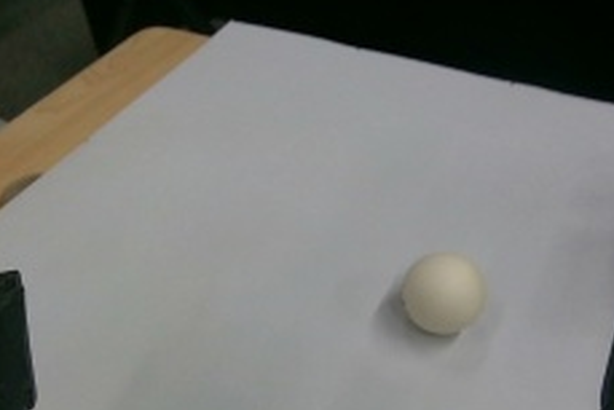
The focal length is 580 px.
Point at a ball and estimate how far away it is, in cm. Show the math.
Pixel: (443, 293)
Endpoints: (400, 294), (483, 294)
Span in pixels = 483 - 400 = 83 px
Actual span ≈ 3.8 cm
Depth = focal length * actual span / span in pixels = 580 * 3.8 / 83 = 26.6 cm
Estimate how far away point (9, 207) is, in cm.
37.3
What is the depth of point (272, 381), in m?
0.278
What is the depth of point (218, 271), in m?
0.327
